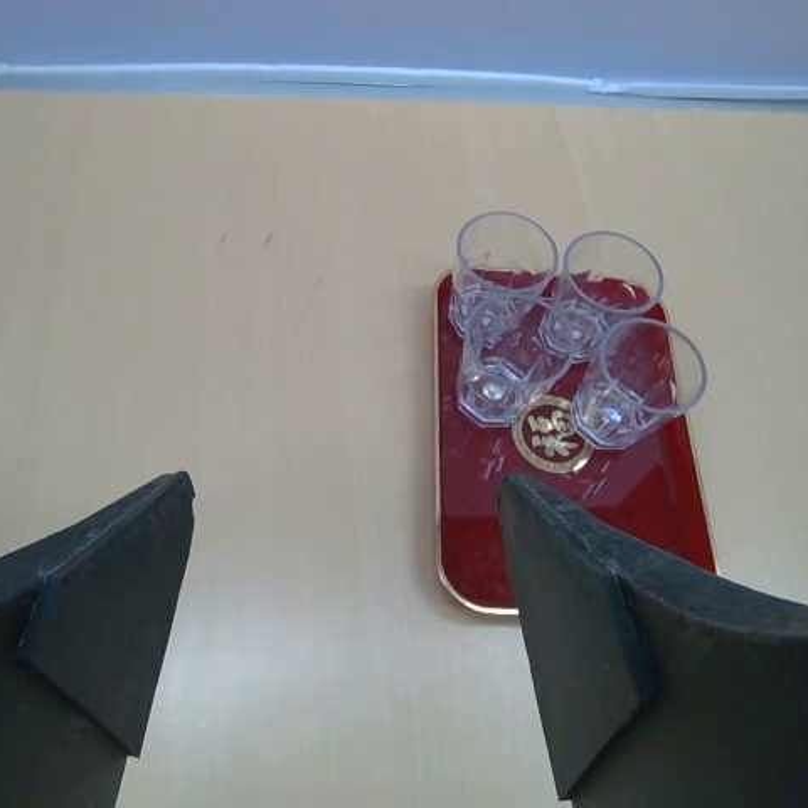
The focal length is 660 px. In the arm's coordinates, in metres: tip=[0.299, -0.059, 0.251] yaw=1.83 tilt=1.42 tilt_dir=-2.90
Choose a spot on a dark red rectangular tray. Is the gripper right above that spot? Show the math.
Dark red rectangular tray: pixel (642, 489)
Going straight down, the gripper lands at: (325, 663)
Gap right in the image ≈ 0.194 m
Gap up in the image ≈ 0.102 m
Image right, in the arm's axes = (cos(yaw), sin(yaw)) = (cos(1.83), sin(1.83)) = (-0.256, 0.967)
Image up, in the arm's axes = (-sin(yaw), cos(yaw)) = (-0.967, -0.256)
Move = gap right × image right + gap up × image up = 0.194 × (-0.256, 0.967) + 0.102 × (-0.967, -0.256) = (-0.148, 0.161) m
New position = tip + move = (0.299, -0.059) + (-0.148, 0.161) = (0.151, 0.102) m
Length of the move = √((-0.148)² + 0.161²) = 0.219 m
Lined up (within 0.02 m)? 0.219 ≥ 0.02, so no
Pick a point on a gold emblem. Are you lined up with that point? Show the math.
Gold emblem: pixel (547, 441)
Going straight down, the gripper lands at: (325, 663)
Gap right in the image ≈ 0.137 m
Gap up in the image ≈ 0.132 m
Image right, in the arm's axes = (cos(yaw), sin(yaw)) = (cos(1.83), sin(1.83)) = (-0.256, 0.967)
Image up, in the arm's axes = (-sin(yaw), cos(yaw)) = (-0.967, -0.256)
Move = gap right × image right + gap up × image up = 0.137 × (-0.256, 0.967) + 0.132 × (-0.967, -0.256) = (-0.163, 0.099) m
New position = tip + move = (0.299, -0.059) + (-0.163, 0.099) = (0.136, 0.040) m
Length of the move = √((-0.163)² + 0.099²) = 0.191 m
Lined up (within 0.02 m)? 0.191 ≥ 0.02, so no
